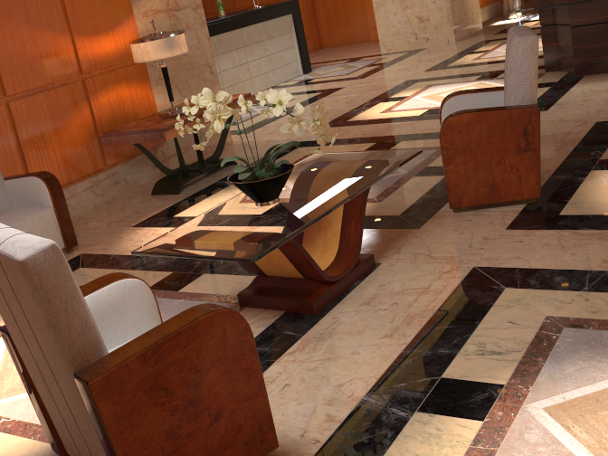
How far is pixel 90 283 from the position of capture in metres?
2.97

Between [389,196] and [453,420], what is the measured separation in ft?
8.96

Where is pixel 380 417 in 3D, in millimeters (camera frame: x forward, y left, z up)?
(2863, -267, -664)

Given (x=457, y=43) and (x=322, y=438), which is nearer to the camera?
(x=322, y=438)

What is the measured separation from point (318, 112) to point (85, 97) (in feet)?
11.8

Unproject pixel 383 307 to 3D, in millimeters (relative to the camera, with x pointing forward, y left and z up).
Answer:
(3729, -363, -363)

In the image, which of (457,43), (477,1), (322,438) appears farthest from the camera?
(477,1)

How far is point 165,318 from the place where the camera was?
4.09 meters

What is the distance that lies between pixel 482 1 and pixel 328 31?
9.65 ft

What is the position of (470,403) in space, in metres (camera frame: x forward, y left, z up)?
(2.84, -0.58, -0.61)

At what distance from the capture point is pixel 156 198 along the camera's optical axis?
6.56m

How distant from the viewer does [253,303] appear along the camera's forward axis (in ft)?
13.1

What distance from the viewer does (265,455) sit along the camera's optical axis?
2.69m

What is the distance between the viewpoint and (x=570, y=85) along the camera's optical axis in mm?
7666

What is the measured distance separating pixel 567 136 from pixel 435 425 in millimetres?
3775

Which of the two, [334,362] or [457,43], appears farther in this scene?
[457,43]

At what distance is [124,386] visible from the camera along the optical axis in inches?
91.2

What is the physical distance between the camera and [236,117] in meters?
3.74

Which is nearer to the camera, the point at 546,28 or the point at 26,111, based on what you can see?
the point at 26,111

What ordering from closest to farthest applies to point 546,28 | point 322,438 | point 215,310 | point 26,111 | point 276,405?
point 215,310 < point 322,438 < point 276,405 < point 26,111 < point 546,28

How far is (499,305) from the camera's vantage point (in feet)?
11.6

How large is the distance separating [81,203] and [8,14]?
1.61 m

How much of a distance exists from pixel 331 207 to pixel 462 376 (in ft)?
3.35
